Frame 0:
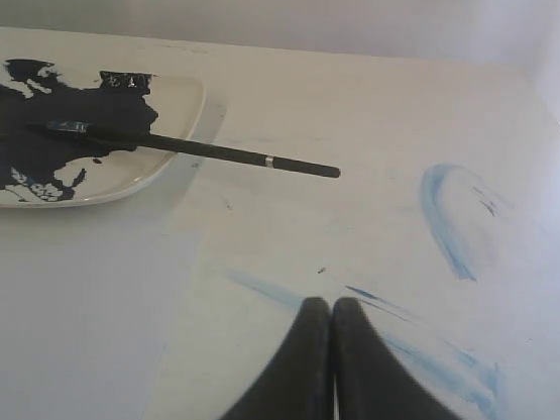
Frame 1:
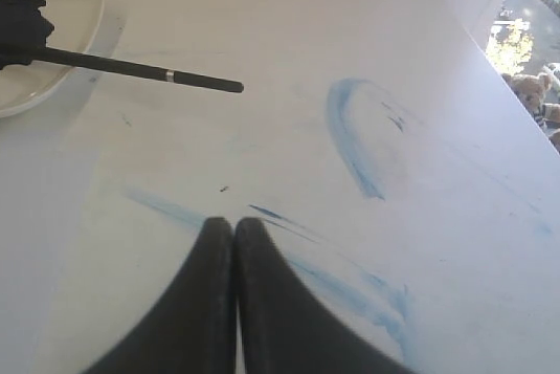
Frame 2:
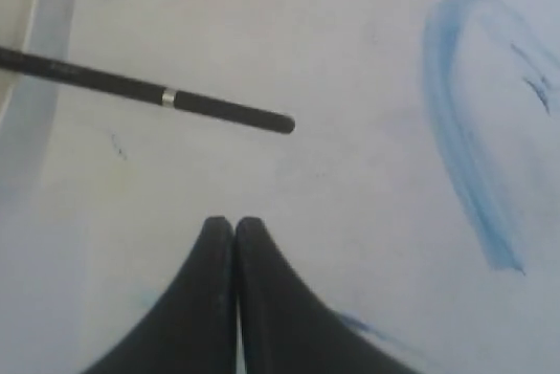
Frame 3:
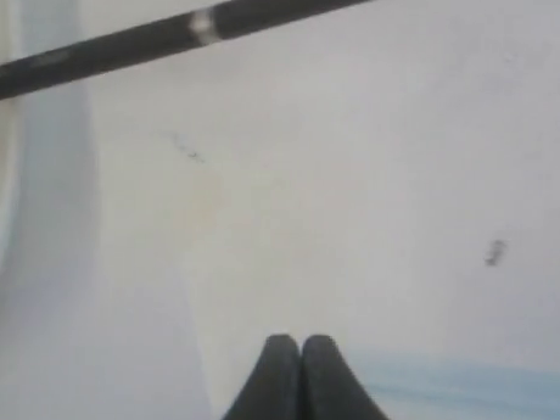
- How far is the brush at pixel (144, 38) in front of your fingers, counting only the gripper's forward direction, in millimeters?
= 71
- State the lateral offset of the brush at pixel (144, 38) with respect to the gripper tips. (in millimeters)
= left by 40
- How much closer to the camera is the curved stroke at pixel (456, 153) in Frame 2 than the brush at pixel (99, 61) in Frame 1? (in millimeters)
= 150
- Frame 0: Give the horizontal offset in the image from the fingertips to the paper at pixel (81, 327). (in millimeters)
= left by 143
